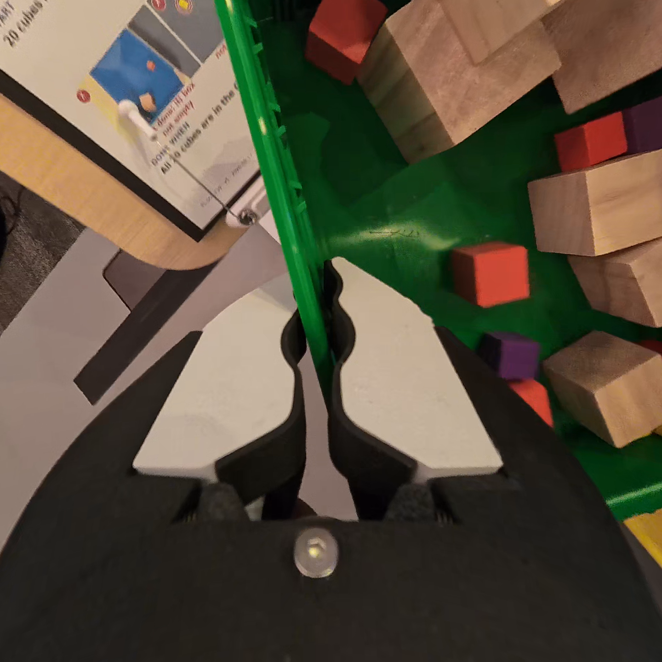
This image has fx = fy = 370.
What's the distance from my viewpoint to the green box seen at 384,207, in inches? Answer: 7.1
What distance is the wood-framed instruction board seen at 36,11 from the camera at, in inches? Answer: 6.4
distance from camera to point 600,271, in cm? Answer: 19.0
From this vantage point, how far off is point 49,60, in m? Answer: 0.176
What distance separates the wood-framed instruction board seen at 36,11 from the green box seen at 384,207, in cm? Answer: 20.0
